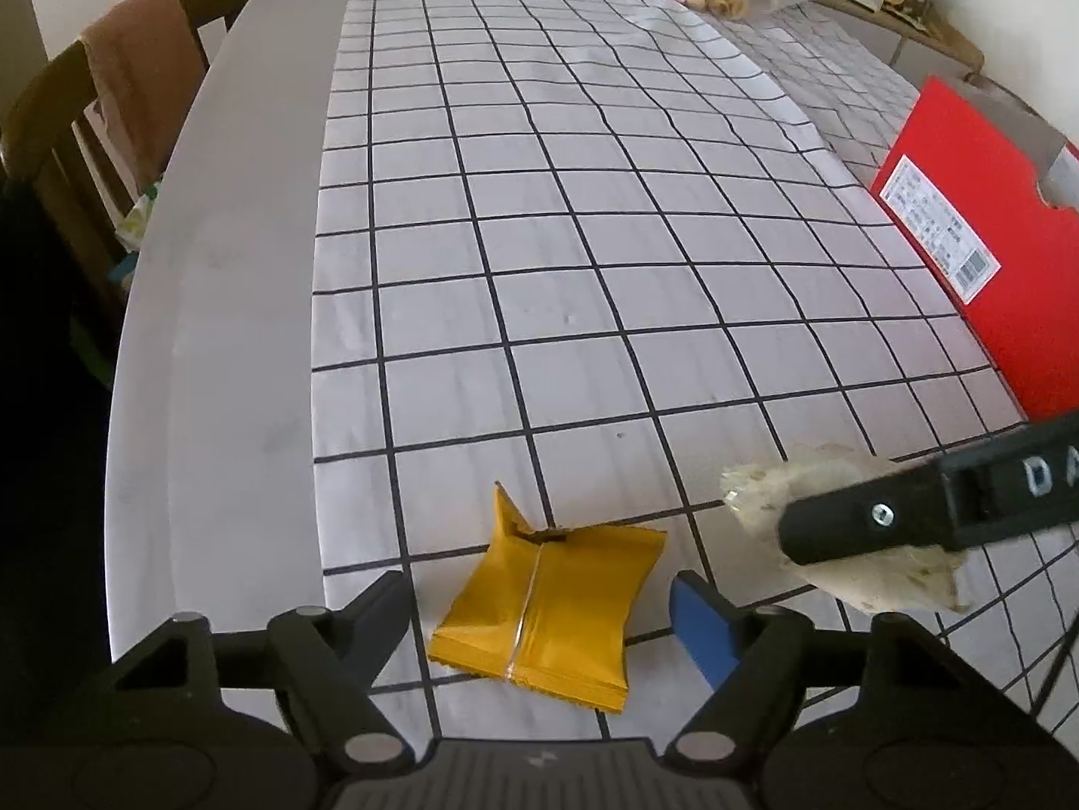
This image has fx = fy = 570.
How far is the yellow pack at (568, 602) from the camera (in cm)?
15.6
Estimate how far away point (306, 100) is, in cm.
29.1
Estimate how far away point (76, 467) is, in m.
0.392
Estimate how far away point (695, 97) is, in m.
0.343
